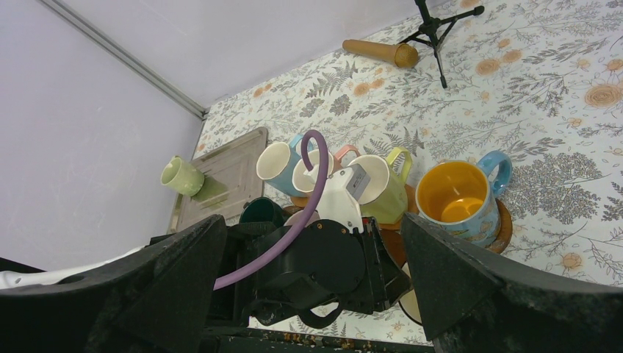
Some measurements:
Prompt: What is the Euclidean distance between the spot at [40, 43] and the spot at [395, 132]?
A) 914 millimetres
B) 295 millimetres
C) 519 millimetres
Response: A) 914 millimetres

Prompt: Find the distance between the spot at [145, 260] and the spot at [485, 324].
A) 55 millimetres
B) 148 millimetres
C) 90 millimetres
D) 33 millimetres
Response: C) 90 millimetres

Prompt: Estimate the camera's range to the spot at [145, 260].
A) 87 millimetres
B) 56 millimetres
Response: A) 87 millimetres

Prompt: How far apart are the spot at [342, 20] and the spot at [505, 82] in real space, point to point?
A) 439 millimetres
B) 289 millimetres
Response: A) 439 millimetres

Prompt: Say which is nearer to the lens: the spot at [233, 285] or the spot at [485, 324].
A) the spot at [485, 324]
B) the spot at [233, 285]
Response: A) the spot at [485, 324]

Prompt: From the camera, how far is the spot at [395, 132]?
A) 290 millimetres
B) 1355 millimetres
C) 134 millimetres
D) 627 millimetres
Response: D) 627 millimetres

